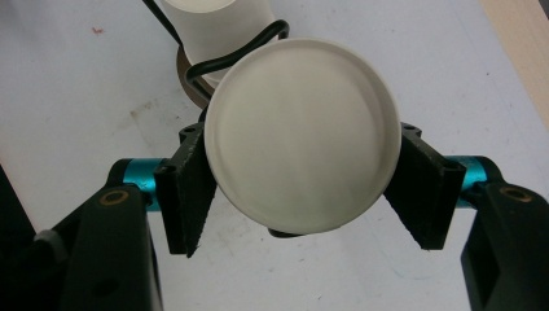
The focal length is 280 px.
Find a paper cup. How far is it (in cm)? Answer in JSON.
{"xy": [303, 123], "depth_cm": 9.2}
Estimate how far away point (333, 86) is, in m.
0.09
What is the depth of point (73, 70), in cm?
28.3
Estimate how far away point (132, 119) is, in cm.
28.2
